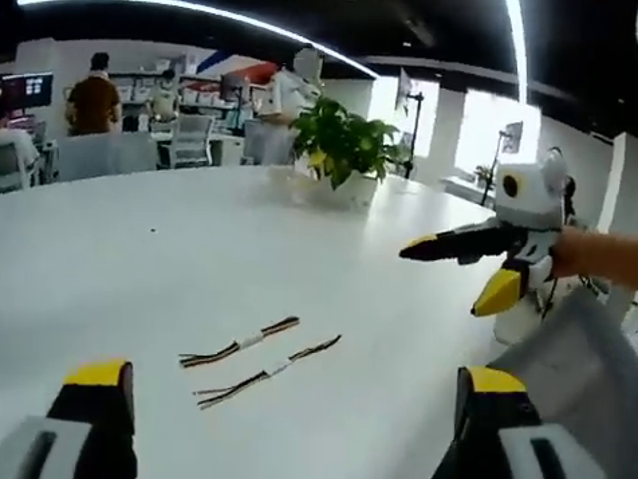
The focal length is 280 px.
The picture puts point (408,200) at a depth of 124.7cm.
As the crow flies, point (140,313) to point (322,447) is 26.2cm.
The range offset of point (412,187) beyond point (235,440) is 149.5cm.
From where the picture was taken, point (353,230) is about 72.7cm away.
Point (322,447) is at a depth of 19.4cm.
